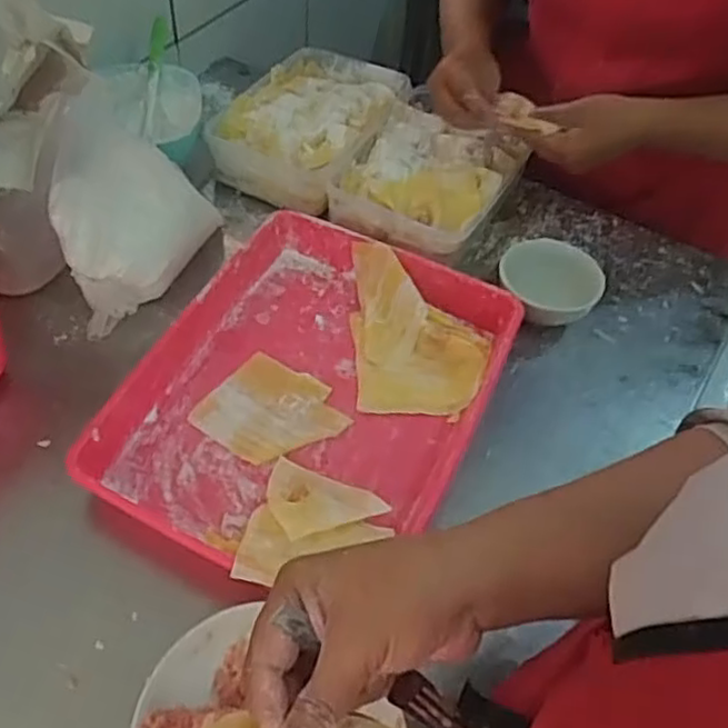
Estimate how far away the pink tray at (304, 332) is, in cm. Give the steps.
Opposite edges: (408, 253), (226, 573)
True span ≈ 32.9 cm
Span in the image = √((408 - 226)² + (573 - 253)²) = 368 px
Focal length ≈ 750 px
Distance from the camera = focal length × true span / span in the image = 750 × 32.9 / 368 = 67.1 cm
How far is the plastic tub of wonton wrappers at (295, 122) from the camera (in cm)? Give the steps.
Opposite edges: (347, 56), (245, 194)
True span ≈ 20.5 cm
Span in the image = √((347 - 245)² + (194 - 56)²) = 172 px
Distance from the camera = focal length × true span / span in the image = 750 × 20.5 / 172 = 89.4 cm
